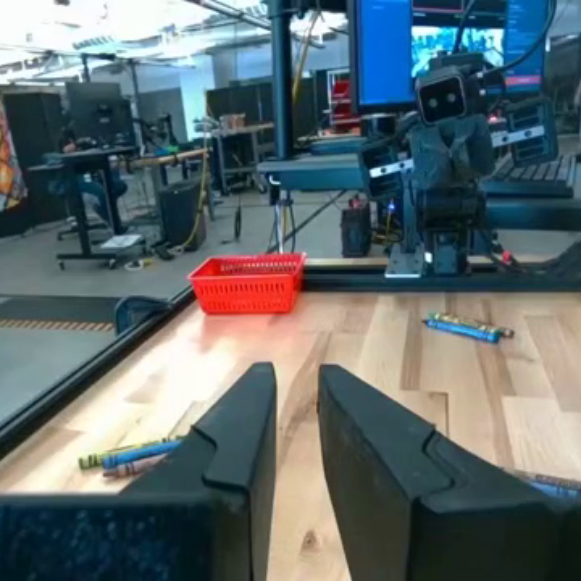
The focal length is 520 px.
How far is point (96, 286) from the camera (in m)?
3.844
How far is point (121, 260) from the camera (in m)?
4.470
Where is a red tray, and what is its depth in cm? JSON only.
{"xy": [242, 284], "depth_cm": 70.3}
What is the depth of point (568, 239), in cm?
91.1
